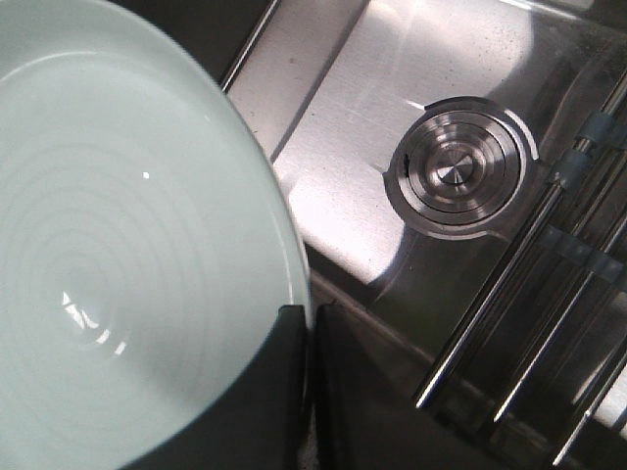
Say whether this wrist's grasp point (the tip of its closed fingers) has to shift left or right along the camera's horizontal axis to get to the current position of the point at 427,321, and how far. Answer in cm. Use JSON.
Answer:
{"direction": "right", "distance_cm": 10.3}

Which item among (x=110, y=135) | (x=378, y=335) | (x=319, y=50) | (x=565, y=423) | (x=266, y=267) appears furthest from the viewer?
(x=319, y=50)

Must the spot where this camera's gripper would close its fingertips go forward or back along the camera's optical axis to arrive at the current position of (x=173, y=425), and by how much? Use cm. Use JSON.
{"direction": "forward", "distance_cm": 2.0}

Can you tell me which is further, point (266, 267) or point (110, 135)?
point (110, 135)

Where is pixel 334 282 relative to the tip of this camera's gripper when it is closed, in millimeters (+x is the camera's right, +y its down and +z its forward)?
(22, 32, 353)

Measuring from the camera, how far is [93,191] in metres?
0.152

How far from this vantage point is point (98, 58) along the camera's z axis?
145 millimetres

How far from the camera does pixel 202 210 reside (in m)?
0.141

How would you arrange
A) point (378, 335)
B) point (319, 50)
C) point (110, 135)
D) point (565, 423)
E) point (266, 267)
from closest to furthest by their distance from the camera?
point (266, 267) → point (110, 135) → point (565, 423) → point (378, 335) → point (319, 50)

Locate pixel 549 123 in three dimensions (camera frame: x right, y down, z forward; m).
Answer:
(0.209, -0.085, 0.429)

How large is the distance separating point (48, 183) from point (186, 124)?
0.055m

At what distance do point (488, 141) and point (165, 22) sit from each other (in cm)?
32.6

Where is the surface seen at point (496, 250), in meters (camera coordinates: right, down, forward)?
(0.162, 0.027, 0.427)

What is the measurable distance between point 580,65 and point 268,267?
416mm

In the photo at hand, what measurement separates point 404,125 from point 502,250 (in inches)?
5.92

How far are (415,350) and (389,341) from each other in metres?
0.025

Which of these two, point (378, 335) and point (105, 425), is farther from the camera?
point (378, 335)

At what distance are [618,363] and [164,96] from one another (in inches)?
15.11

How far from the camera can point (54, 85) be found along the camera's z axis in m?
0.157

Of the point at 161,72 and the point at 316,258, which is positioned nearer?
the point at 161,72

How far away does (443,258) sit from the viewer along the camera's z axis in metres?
0.441

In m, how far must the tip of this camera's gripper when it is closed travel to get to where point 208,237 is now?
0.044

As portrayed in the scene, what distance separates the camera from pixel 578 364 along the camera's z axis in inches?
15.30

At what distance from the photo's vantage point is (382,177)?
1.558ft

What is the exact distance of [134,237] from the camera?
14.7 cm

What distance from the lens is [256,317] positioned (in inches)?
5.21

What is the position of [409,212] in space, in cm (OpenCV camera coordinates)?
(9.3, -0.6, 45.8)
